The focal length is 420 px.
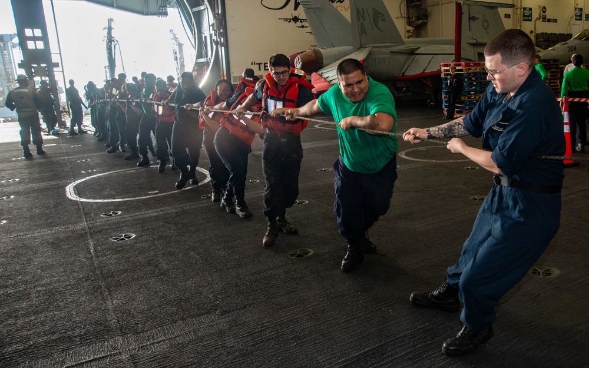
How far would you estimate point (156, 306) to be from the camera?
3312 millimetres

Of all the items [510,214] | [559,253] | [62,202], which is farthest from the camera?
[62,202]

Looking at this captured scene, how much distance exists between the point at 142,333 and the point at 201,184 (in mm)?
4791

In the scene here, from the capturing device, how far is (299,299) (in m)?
3.30

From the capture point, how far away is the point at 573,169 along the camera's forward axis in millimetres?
6926

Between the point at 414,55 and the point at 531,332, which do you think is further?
the point at 414,55

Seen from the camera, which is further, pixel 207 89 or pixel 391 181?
pixel 207 89

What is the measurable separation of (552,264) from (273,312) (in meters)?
2.46

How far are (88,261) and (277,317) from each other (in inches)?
92.8

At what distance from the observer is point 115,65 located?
1275 inches

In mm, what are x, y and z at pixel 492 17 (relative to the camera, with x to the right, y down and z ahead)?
(9746, -8168, 20438)

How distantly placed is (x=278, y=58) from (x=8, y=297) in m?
3.32

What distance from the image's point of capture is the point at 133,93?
968cm

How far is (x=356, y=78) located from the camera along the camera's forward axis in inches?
128

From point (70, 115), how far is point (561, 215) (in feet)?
62.9

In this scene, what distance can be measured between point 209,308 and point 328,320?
945mm

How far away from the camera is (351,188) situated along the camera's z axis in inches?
142

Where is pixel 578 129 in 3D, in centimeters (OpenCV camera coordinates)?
(595, -114, 872)

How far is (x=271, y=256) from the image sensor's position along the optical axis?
420 centimetres

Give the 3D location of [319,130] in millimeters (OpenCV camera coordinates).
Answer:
(863, -1848, 14328)

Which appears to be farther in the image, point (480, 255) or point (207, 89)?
point (207, 89)

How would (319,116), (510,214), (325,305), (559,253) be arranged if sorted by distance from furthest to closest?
1. (319,116)
2. (559,253)
3. (325,305)
4. (510,214)

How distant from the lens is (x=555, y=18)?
29.1 metres
